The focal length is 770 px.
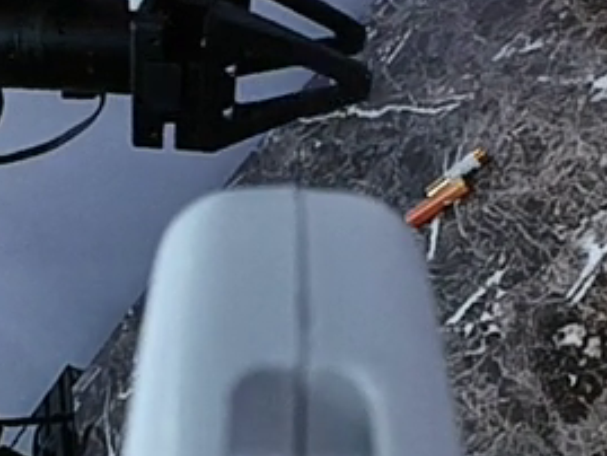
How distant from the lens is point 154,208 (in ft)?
2.60

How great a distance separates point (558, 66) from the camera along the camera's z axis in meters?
0.45

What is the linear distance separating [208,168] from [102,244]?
136 mm

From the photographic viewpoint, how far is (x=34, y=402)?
2.638 feet

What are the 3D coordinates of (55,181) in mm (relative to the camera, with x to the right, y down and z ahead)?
(-249, -51, 755)

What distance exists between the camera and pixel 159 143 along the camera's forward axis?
33.8 centimetres

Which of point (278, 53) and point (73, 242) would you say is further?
point (73, 242)

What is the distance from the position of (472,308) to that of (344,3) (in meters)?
0.51

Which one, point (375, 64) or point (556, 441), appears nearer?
point (556, 441)

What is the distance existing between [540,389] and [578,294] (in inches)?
1.85

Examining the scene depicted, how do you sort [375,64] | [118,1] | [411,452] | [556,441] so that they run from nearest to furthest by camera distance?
[411,452], [556,441], [118,1], [375,64]

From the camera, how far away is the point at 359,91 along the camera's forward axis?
1.141 ft

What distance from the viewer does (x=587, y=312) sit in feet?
1.04

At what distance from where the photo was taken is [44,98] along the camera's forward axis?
73.2 centimetres

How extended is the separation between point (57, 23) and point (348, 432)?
310 mm

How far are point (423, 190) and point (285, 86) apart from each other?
0.32 metres

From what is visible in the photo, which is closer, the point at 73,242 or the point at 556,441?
the point at 556,441

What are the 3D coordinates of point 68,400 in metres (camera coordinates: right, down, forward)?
(-0.240, 0.172, 0.749)

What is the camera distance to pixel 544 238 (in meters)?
0.37

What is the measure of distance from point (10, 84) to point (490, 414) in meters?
0.26

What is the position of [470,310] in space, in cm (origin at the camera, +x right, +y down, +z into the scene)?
(8.3, 4.0, 37.7)

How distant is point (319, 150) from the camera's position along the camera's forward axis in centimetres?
63.8

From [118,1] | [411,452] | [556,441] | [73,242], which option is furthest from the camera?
[73,242]
